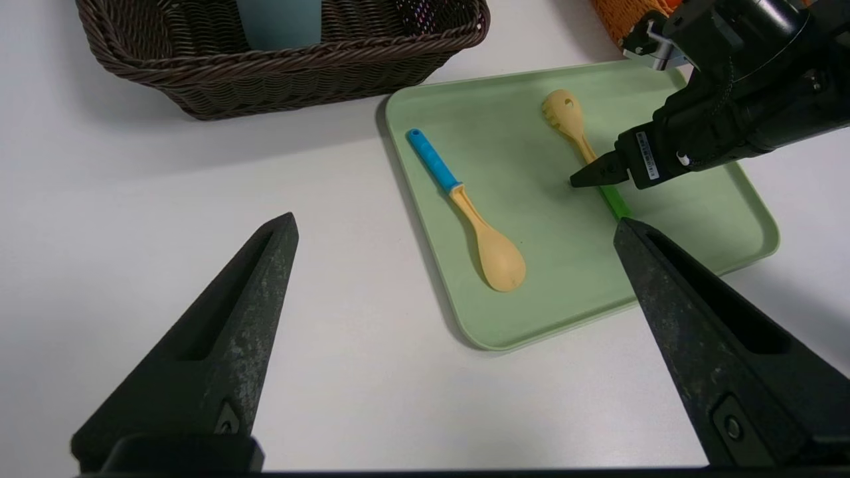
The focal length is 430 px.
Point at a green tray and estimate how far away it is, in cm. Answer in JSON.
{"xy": [506, 153], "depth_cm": 43.5}
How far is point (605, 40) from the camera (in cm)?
54.0
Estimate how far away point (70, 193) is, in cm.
33.9
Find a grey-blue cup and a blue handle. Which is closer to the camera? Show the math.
Grey-blue cup: pixel (281, 22), depth ≈ 34.4 cm
Blue handle: pixel (432, 160), depth ≈ 40.3 cm
Comparison: 34.4 < 40.3
Answer: grey-blue cup
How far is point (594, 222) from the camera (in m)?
0.424
